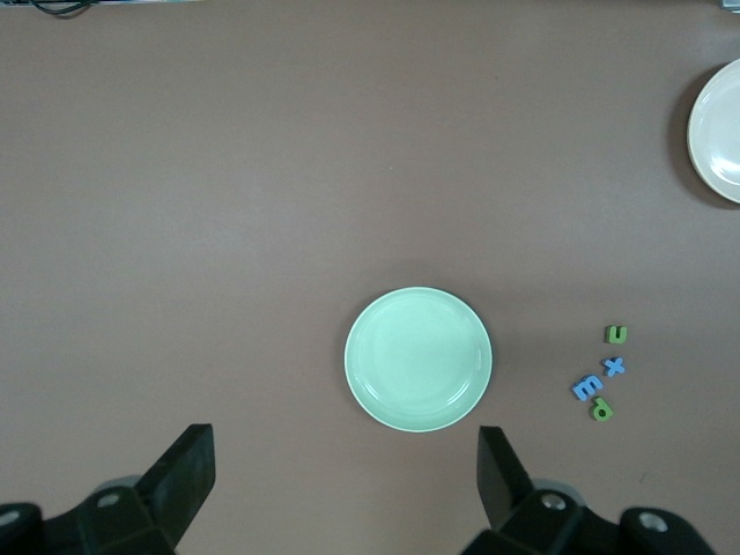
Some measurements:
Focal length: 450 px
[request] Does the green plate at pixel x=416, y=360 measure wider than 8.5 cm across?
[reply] Yes.
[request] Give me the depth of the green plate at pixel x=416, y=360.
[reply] It's roughly 0.629 m from the lens.
